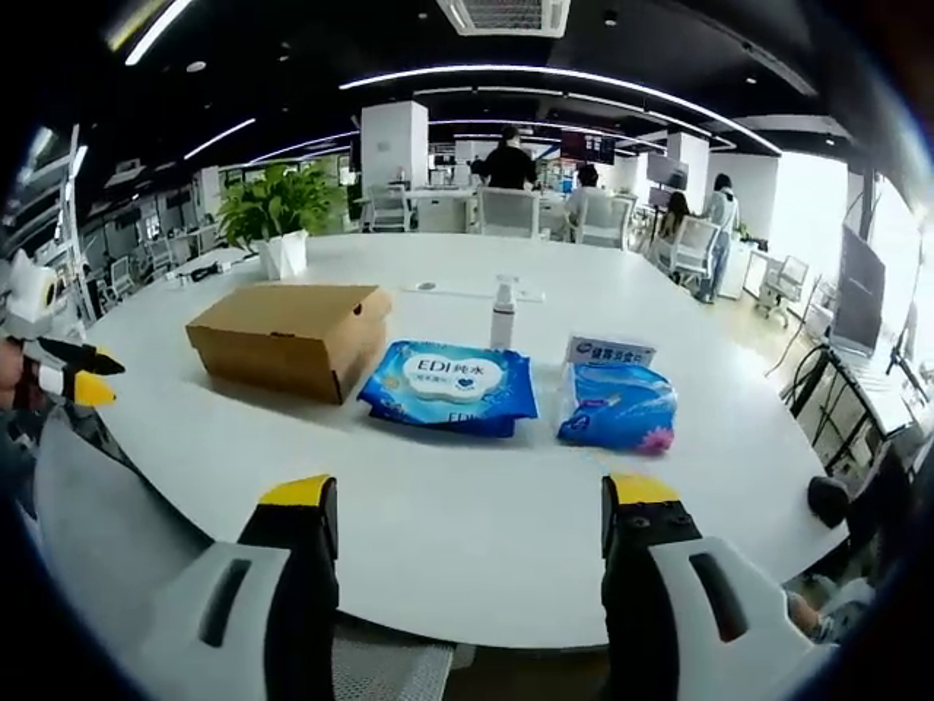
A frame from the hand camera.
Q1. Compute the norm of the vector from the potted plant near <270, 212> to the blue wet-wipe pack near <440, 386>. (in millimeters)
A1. 621 millimetres.

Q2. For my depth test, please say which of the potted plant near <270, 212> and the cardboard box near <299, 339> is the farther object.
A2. The potted plant.

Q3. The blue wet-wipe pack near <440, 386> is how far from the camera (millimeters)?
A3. 321 millimetres.

